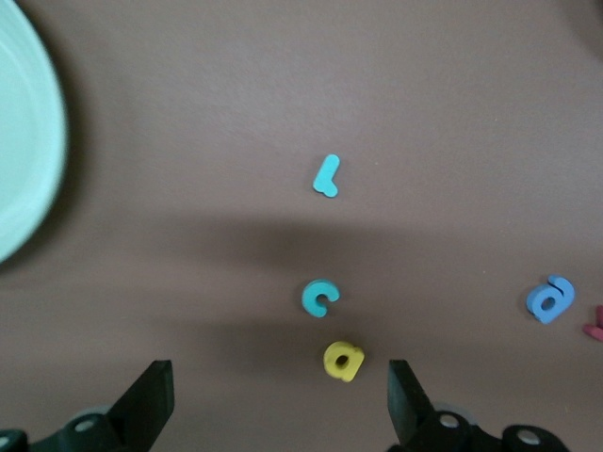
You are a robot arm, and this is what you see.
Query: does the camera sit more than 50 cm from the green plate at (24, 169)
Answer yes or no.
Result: no
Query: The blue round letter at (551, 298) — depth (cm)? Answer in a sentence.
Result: The distance from the camera to the blue round letter at (551, 298) comes out to 26 cm.
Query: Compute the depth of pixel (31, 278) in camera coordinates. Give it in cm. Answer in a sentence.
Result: The distance from the camera to pixel (31, 278) comes out to 24 cm.
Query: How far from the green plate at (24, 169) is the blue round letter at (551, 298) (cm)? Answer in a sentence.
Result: The Euclidean distance from the blue round letter at (551, 298) to the green plate at (24, 169) measures 36 cm.
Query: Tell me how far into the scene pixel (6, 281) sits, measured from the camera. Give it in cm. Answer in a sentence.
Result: Pixel (6, 281) sits 24 cm from the camera.
